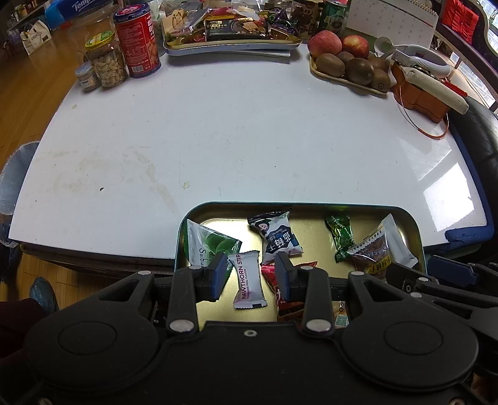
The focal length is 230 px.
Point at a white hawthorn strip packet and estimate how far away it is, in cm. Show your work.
Position in the image: (249, 280)
Endpoints: (241, 252), (251, 309)
Size in pixels = √((251 − 241)² + (309 − 252)²) = 58 px
True size ≈ 6.4 cm
Depth = focal length × true size / size in pixels = 230 × 6.4 / 58 = 25.4 cm
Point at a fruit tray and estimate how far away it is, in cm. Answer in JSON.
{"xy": [349, 65], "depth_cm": 38.7}
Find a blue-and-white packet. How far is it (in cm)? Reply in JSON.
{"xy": [279, 237], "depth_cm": 25.1}
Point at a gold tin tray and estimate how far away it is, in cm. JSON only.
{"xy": [311, 205], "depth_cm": 26.4}
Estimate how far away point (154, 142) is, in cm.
33.2
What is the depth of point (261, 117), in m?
0.36
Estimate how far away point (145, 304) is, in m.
0.07
